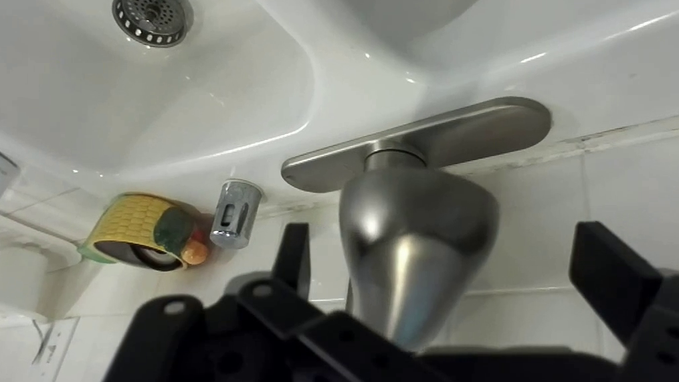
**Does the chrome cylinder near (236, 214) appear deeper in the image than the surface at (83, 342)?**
no

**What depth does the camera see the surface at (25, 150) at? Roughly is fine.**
I'd say 0.55 metres.

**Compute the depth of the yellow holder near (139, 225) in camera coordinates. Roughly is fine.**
I'd say 0.57 metres.

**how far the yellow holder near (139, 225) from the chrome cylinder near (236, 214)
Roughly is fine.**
About 0.13 metres.

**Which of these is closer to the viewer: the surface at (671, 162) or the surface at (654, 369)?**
The closer one is the surface at (654, 369).

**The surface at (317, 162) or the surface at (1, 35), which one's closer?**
Closer: the surface at (317, 162)

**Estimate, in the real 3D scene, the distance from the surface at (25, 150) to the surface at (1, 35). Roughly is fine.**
Around 0.13 metres.

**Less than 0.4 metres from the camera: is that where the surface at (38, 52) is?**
no

